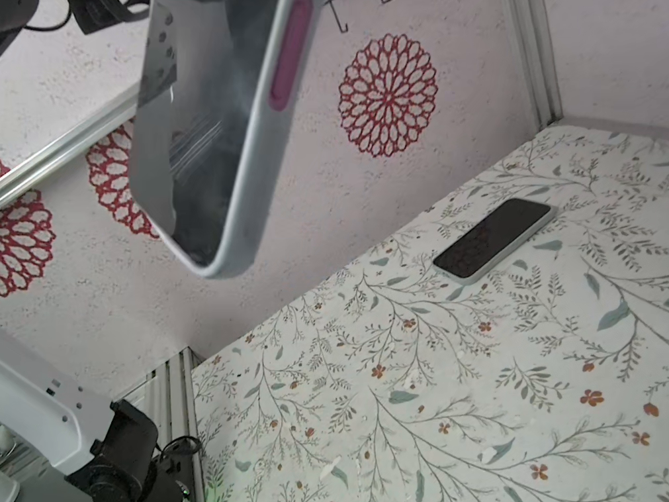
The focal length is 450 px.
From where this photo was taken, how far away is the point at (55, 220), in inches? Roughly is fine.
24

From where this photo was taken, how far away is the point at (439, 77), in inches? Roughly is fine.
30

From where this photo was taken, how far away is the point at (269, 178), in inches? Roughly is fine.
4

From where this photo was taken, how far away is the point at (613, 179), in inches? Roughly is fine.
24

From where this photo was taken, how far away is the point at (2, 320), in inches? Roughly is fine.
25

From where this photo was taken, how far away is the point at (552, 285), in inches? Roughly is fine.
21

